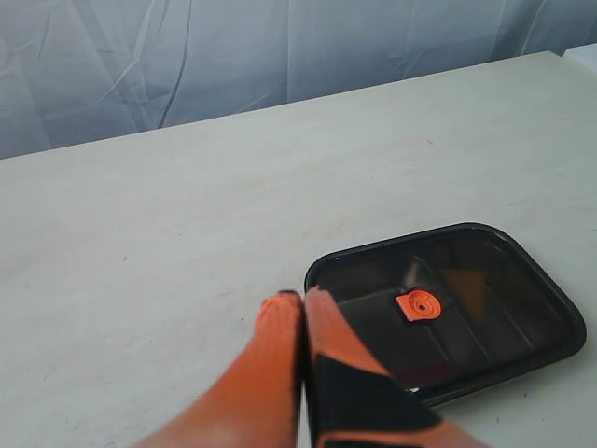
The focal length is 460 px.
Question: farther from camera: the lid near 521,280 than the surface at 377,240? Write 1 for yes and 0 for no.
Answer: 0

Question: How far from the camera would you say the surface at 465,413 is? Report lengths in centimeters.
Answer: 39.2

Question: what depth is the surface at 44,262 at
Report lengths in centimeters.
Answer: 49.1

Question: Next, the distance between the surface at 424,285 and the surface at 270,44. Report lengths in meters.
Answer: 0.497

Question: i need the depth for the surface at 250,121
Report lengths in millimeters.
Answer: 708

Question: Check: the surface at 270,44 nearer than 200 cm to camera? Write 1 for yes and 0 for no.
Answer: 1

